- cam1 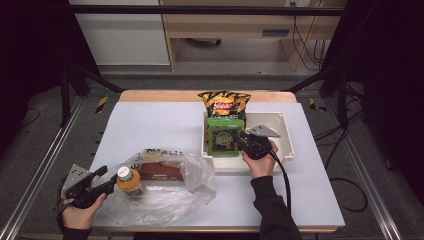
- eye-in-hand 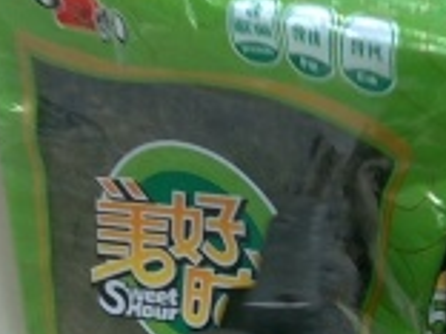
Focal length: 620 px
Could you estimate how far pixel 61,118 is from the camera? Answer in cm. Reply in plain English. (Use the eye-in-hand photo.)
Depth: 13.3 cm.
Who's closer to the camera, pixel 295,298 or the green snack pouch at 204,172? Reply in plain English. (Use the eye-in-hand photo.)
Pixel 295,298 sits closer.
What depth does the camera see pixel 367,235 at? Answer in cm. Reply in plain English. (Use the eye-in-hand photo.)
I'd estimate 8.5 cm.
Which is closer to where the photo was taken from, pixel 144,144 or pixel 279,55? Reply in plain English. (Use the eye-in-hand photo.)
pixel 279,55
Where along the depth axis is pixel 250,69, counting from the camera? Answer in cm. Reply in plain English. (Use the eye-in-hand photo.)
Pixel 250,69 sits about 10.4 cm away.
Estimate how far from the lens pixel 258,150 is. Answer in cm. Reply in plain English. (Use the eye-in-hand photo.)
Looks like 9.2 cm.
